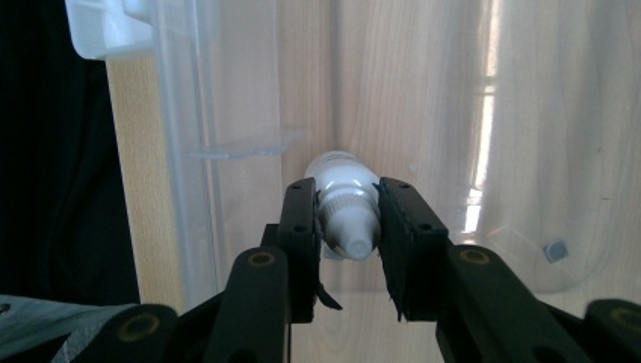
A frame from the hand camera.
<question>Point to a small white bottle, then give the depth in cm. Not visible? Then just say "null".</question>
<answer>(343,200), 9.4 centimeters</answer>
